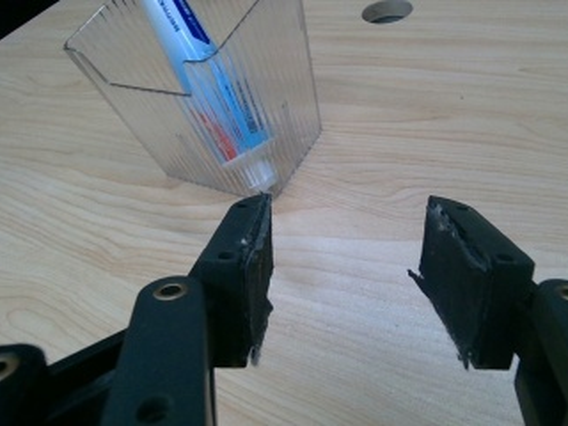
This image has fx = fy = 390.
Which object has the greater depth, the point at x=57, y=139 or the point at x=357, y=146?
point at x=57, y=139
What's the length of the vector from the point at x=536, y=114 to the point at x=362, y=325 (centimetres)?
18.3
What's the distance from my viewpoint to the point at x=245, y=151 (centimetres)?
21.7
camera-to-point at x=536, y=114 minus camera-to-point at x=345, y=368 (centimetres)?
6.2
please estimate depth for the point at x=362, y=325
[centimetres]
18.8
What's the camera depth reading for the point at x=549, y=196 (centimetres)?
20.1
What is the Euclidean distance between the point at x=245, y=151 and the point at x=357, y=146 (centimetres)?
8.8
